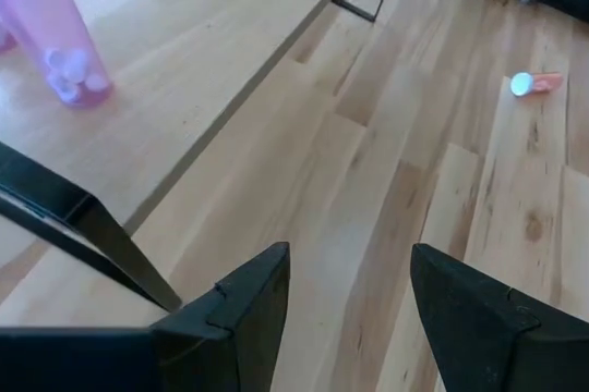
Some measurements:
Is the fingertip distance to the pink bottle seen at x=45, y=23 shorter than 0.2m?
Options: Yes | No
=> Yes
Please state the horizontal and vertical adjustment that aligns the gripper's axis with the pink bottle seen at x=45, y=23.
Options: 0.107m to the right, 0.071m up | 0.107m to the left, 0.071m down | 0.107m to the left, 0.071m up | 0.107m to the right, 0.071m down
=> 0.107m to the left, 0.071m up
